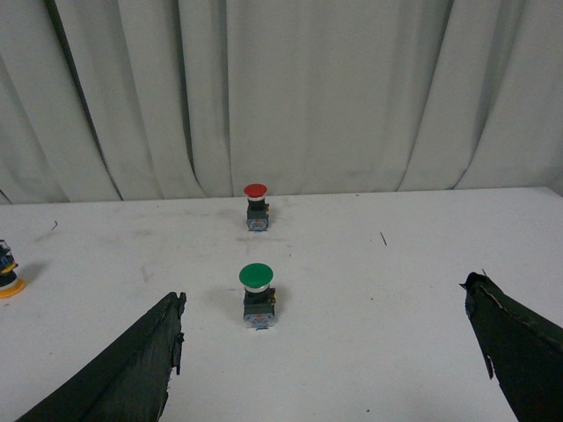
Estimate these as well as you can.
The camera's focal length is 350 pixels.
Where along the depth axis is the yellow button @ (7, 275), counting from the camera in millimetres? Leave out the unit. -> 479
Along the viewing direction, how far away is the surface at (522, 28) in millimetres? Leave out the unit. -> 529
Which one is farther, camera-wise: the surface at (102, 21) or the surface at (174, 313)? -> surface at (102, 21)
